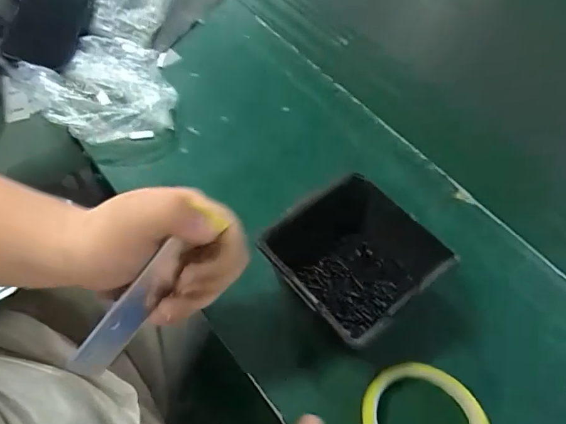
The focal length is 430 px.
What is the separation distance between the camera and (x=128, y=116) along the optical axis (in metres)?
0.474

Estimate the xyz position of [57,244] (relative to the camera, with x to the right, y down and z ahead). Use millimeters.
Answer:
(-137, 20, 252)

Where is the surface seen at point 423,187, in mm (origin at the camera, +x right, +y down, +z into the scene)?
(142, -22, 468)

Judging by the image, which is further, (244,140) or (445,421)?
(244,140)

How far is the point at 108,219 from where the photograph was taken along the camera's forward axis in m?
0.237

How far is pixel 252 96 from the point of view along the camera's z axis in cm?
52.3

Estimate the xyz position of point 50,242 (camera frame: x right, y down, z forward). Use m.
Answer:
(-0.143, 0.019, 0.254)

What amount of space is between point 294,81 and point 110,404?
0.413m

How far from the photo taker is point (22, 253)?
0.262m

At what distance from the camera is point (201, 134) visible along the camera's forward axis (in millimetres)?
489

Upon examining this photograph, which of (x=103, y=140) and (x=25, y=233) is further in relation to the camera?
(x=103, y=140)

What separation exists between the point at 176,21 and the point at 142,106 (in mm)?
180

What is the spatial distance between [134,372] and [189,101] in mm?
316

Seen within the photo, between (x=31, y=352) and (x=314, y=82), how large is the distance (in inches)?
17.22

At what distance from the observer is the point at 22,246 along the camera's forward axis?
26.1 cm

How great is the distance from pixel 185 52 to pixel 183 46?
0.045ft

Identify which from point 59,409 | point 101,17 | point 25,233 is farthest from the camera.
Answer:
point 101,17

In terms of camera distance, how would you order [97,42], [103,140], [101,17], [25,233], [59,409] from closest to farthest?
1. [25,233]
2. [59,409]
3. [103,140]
4. [97,42]
5. [101,17]

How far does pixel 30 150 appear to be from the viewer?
474mm

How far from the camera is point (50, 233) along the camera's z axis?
0.254m

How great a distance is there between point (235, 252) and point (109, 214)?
0.074 meters

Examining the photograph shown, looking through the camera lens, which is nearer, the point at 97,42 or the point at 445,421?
the point at 445,421

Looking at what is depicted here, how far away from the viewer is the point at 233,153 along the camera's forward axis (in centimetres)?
48.8
